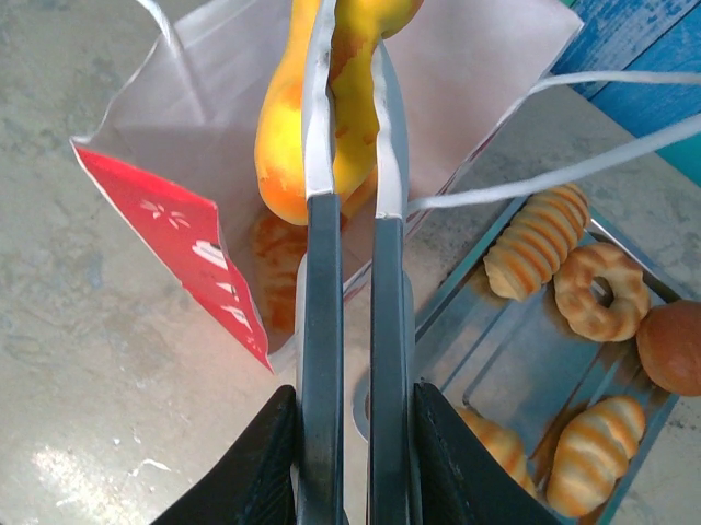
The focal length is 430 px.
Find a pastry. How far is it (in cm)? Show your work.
Position in the image: (599, 323)
Edge pixels: (586, 245), (616, 340)
Span in pixels = √((616 − 586)² + (340 − 245)²) = 100 px
Real span ≈ 10.1 cm
Distance from the camera = focal length × real span ÷ span in pixels = 430 × 10.1 ÷ 100 = 43.4 cm
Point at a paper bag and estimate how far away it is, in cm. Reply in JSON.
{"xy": [169, 153], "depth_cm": 20.1}
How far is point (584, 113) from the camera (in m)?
0.528
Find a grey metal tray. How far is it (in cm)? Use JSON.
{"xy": [505, 358], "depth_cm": 42.9}
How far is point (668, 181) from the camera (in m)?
0.523
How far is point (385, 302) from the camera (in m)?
0.094
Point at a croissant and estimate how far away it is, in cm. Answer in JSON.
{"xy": [597, 445], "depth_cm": 38.3}
